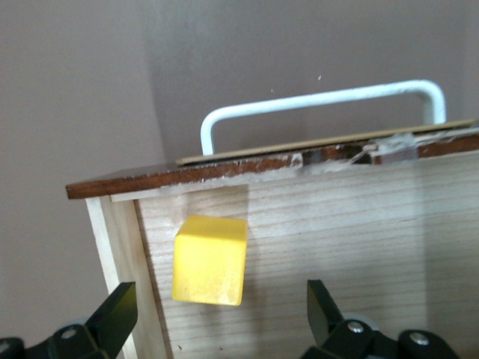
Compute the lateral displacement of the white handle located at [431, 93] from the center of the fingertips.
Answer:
right by 13.7 centimetres
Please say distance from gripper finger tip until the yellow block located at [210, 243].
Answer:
~3.2 centimetres
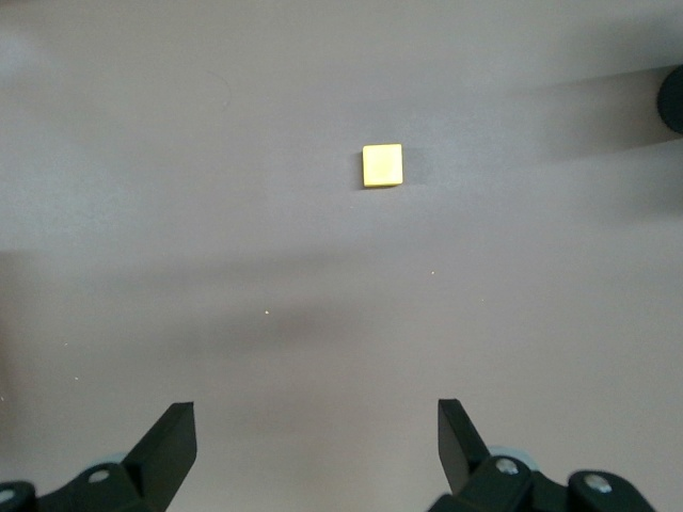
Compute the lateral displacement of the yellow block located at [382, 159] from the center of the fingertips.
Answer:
right by 6.4 centimetres
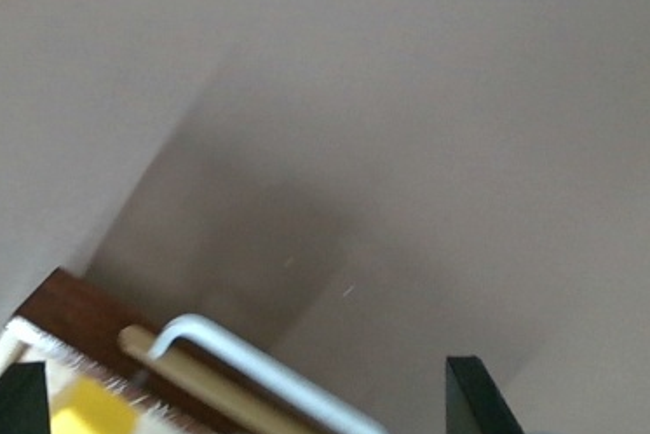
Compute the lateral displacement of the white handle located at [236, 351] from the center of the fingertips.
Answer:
left by 2.1 centimetres
